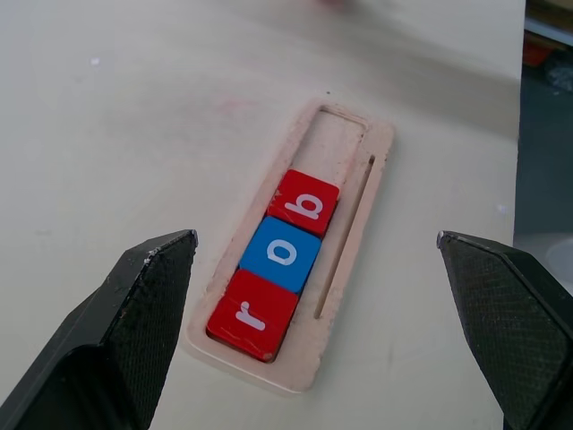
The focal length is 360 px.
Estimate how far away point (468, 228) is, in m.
0.202
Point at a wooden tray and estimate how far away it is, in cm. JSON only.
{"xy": [341, 148], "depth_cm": 21.8}
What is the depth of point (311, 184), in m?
0.191
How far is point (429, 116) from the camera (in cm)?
24.5
